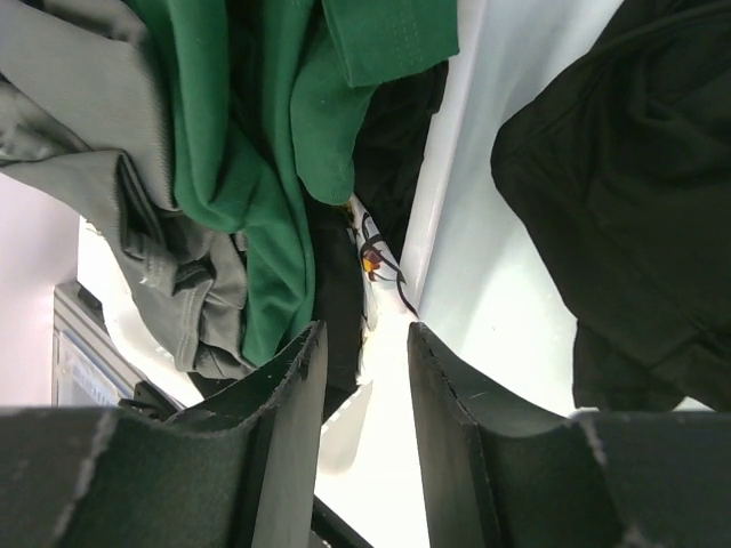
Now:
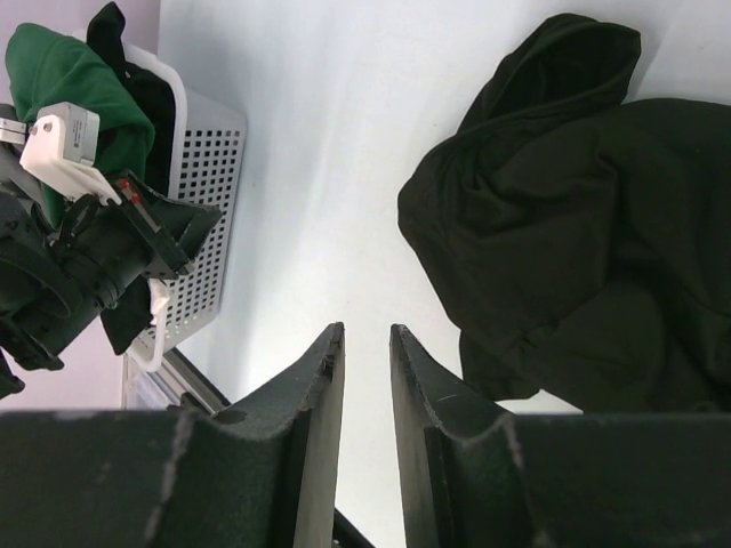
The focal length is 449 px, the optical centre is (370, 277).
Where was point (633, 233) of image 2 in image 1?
out of view
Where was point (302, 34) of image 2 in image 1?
out of view
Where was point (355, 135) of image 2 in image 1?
hidden
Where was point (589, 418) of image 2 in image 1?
on the gripper
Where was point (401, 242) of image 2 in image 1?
[477, 199]
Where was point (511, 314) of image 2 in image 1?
[693, 307]
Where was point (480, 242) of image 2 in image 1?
[654, 201]
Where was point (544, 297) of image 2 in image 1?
out of view
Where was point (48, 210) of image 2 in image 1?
out of view
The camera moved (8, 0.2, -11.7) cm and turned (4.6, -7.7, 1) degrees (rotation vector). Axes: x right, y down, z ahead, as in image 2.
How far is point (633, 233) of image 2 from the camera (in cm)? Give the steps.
In image 1: out of view, so can't triangulate
Depth: about 24.3 cm
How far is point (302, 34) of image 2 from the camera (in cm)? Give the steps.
In image 1: out of view, so can't triangulate
Depth: about 43.1 cm
